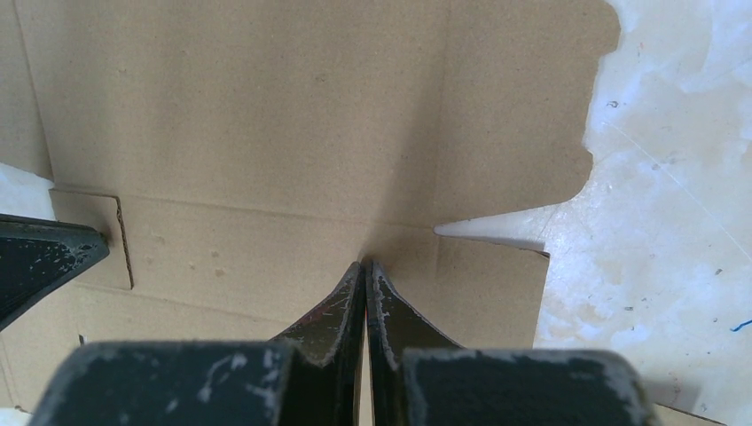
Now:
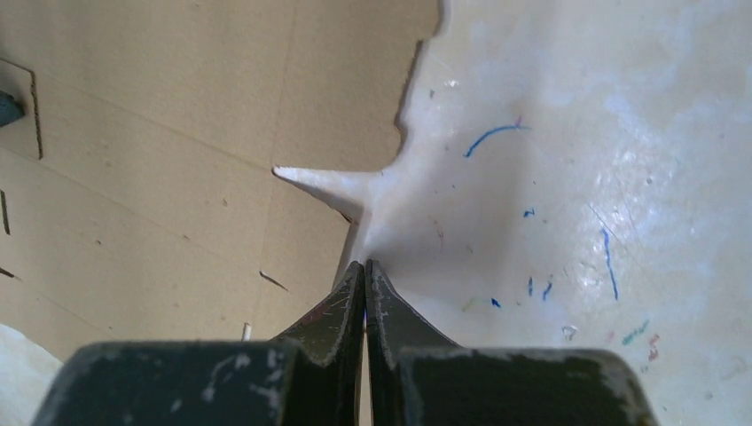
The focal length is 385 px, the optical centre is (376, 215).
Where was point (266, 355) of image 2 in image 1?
on the gripper
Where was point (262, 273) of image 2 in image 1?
hidden
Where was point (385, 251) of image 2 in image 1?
hidden
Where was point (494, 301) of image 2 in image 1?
out of view
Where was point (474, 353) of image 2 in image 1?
on the gripper
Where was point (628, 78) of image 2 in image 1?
out of view
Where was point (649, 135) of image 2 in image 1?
out of view
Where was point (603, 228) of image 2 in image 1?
out of view
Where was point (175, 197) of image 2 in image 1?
hidden
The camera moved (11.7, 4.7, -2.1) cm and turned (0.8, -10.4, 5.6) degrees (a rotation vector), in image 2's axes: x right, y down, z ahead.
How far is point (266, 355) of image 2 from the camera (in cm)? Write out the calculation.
In image 1: it moves with the camera, so can't triangulate
Depth ≈ 3.3 cm
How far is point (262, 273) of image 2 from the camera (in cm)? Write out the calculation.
In image 1: hidden, so can't triangulate
Depth ≈ 17.3 cm
